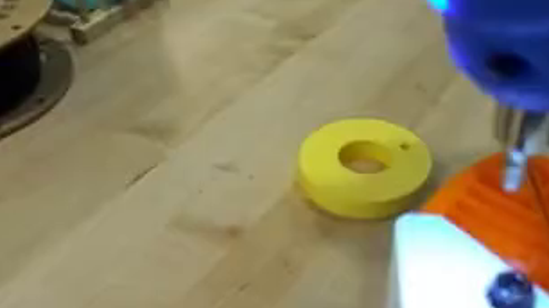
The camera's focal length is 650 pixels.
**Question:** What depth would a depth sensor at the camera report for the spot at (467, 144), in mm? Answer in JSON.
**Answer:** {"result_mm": 461}

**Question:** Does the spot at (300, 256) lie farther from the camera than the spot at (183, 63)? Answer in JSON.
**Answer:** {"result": false}

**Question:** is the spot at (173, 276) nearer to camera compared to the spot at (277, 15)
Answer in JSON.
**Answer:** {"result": true}

